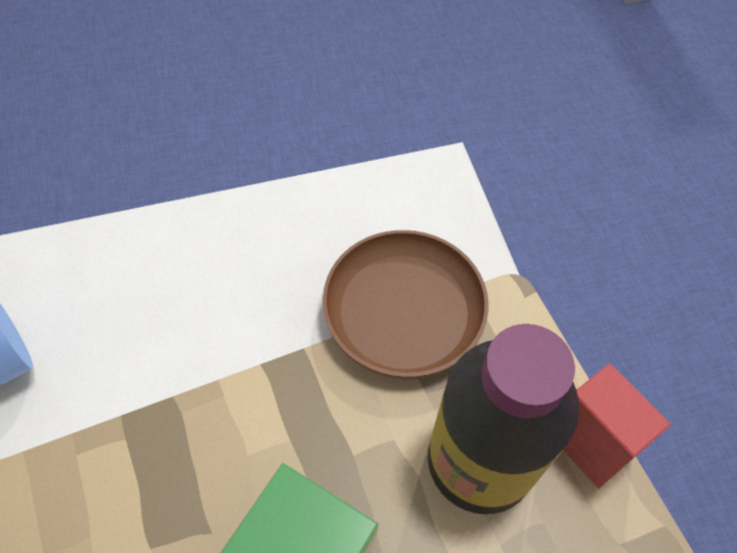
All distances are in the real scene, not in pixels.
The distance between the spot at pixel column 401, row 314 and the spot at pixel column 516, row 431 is 0.131 m.
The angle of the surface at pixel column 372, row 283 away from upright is 90°.
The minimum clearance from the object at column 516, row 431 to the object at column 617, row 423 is 0.009 m.
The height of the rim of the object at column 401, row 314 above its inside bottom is 0.012 m.
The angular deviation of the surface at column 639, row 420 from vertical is 90°.
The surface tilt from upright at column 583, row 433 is 0°.
